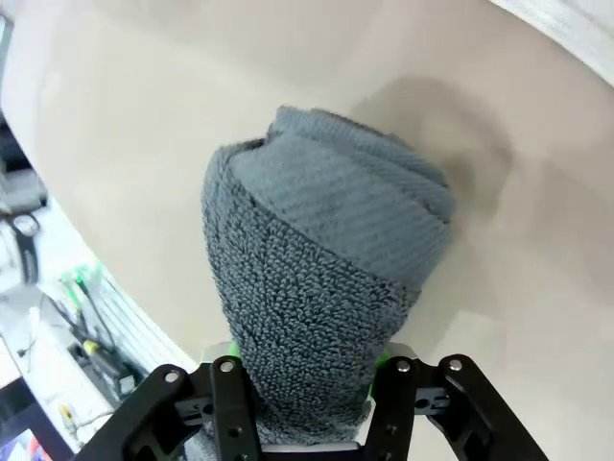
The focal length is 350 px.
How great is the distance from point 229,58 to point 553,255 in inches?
8.21

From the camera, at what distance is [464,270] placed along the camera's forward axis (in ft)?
0.529

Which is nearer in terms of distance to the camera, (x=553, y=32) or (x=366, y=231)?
(x=366, y=231)

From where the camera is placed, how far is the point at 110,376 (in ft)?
1.915

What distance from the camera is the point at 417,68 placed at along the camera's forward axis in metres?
0.146

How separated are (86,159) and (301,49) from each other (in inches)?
9.36

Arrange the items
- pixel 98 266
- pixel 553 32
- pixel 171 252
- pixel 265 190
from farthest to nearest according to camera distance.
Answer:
pixel 98 266 → pixel 171 252 → pixel 553 32 → pixel 265 190

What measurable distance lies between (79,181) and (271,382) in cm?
31.2

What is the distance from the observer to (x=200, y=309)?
0.251 meters

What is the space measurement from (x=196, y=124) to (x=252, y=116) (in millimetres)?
45

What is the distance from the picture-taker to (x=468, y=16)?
0.416 feet

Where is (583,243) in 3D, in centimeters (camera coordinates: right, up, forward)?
(13.2, -0.3, 13.0)

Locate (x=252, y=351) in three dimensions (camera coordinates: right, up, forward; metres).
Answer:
(-0.016, -0.032, 0.095)

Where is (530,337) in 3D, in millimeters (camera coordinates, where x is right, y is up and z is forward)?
(117, -52, 153)

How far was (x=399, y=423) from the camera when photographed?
0.080 metres

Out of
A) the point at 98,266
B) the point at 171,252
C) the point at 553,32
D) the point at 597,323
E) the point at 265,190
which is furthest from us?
the point at 98,266

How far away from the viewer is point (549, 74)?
118mm

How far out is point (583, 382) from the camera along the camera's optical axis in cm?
14.1

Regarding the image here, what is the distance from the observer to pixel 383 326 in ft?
0.302

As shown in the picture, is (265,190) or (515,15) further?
(515,15)

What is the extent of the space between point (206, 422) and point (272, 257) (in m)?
0.058

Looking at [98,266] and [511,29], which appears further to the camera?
[98,266]

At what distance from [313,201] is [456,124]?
10.0 centimetres
